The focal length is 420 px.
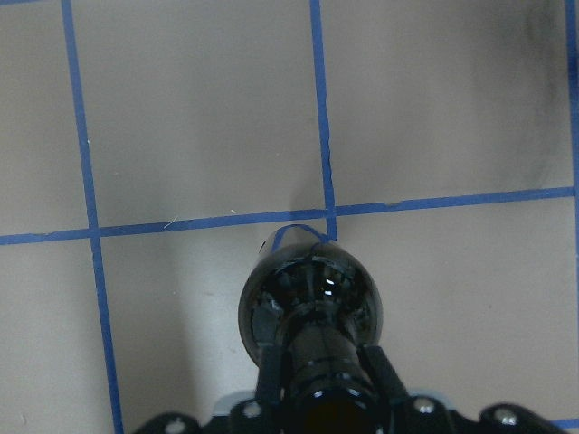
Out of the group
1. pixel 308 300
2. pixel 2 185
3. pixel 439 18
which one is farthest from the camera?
pixel 2 185

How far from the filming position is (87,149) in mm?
420

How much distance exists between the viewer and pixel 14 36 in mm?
414

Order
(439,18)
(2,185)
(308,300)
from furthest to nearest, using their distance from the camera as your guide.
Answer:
1. (2,185)
2. (439,18)
3. (308,300)

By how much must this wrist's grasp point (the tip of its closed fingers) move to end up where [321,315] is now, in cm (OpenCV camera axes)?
(0.0, -1.8, 1.3)

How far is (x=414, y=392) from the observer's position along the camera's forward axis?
0.43m

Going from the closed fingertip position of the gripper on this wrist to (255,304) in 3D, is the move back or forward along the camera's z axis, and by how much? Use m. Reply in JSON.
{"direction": "forward", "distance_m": 0.043}

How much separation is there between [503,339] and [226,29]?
1.358 feet

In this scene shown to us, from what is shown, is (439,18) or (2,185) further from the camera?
(2,185)

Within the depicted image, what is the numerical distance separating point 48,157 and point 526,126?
0.47 meters

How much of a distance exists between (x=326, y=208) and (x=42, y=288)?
305 mm

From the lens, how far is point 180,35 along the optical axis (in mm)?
408

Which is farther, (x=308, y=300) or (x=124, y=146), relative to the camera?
(x=124, y=146)

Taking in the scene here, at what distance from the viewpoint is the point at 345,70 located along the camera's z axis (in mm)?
406

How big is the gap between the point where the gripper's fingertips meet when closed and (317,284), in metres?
0.04

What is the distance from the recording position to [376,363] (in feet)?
0.46

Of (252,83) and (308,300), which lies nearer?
(308,300)

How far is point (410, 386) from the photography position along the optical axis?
0.43m

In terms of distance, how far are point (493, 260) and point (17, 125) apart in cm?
49.7

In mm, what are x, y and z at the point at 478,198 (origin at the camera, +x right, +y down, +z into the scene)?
(180, -16, 412)

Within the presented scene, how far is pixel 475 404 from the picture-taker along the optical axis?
42.8cm

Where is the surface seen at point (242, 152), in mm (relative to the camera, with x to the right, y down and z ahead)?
(-53, -62, 415)

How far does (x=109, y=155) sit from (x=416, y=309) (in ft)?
1.14

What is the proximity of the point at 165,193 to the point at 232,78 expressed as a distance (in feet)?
0.44

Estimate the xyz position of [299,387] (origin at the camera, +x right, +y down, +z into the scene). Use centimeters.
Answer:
(0.1, 5.0, 12.2)

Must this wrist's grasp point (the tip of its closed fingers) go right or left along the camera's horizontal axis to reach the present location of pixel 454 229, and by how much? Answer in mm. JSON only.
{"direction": "right", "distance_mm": 148}

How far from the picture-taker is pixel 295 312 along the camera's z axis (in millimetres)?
181
